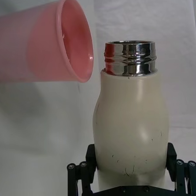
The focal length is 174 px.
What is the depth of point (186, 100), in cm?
53.1
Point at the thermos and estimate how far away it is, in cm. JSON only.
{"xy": [130, 121], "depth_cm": 13.1}
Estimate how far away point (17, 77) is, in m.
0.14
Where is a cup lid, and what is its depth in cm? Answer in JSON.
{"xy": [48, 42], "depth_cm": 11.1}
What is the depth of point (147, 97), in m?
0.13
